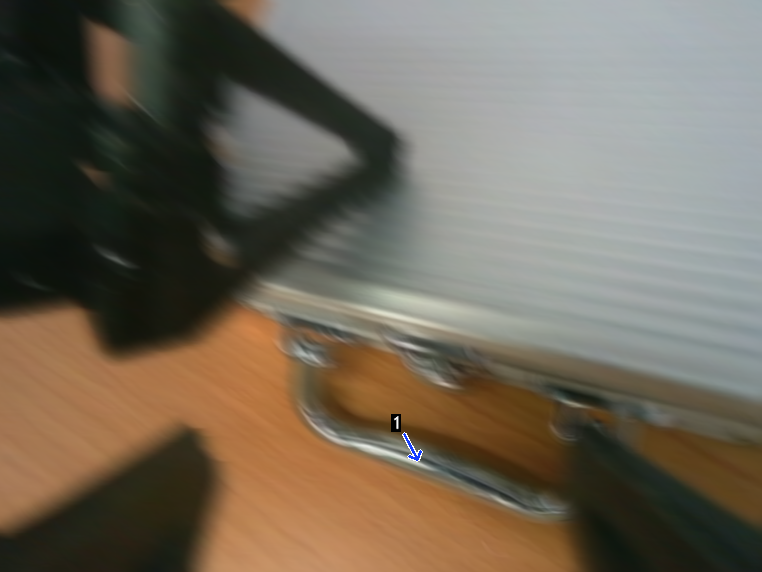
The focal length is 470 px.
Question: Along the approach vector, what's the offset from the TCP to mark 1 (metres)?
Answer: 0.047

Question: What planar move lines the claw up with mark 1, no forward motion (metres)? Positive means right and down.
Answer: +0.010, +0.051

